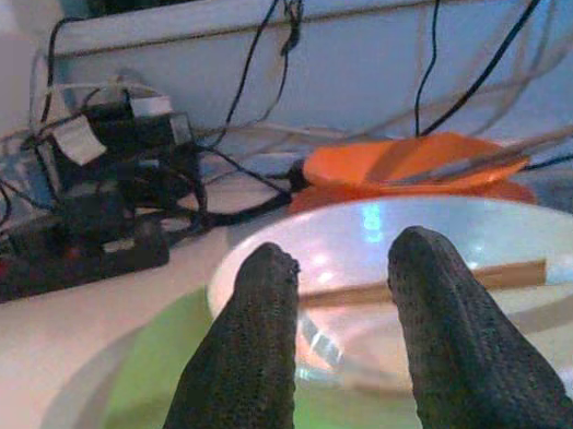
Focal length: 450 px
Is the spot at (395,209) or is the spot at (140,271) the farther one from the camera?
spot at (140,271)
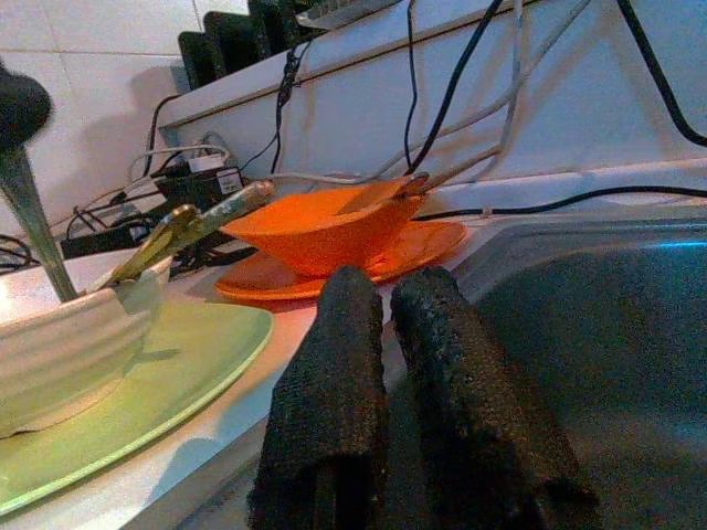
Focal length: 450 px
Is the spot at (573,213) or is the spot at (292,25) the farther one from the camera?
spot at (292,25)
